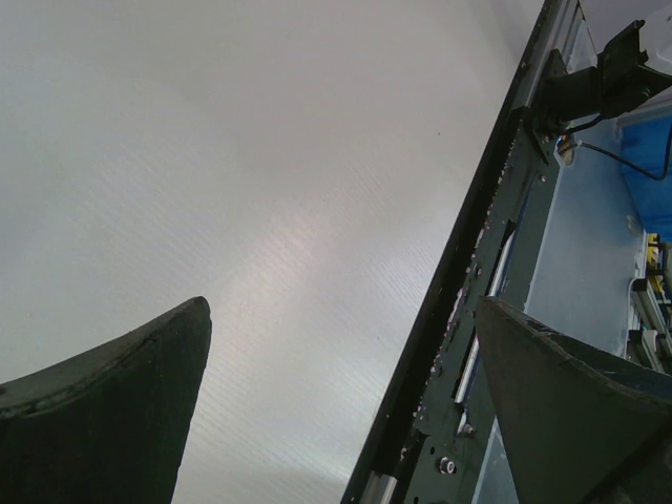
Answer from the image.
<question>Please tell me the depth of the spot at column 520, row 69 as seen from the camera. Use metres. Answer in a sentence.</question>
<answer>In camera coordinates, the spot at column 520, row 69 has a depth of 0.606 m.</answer>
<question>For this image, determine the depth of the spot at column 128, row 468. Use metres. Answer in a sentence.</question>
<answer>The z-distance from the camera to the spot at column 128, row 468 is 0.094 m.</answer>
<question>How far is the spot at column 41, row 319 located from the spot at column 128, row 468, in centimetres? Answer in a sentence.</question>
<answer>The spot at column 41, row 319 and the spot at column 128, row 468 sit about 14.0 cm from each other.</answer>
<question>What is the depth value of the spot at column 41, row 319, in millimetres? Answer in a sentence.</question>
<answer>The spot at column 41, row 319 is at a depth of 203 mm.</answer>
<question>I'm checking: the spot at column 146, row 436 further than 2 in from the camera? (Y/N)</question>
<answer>Y</answer>
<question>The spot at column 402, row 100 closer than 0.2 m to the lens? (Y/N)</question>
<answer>N</answer>
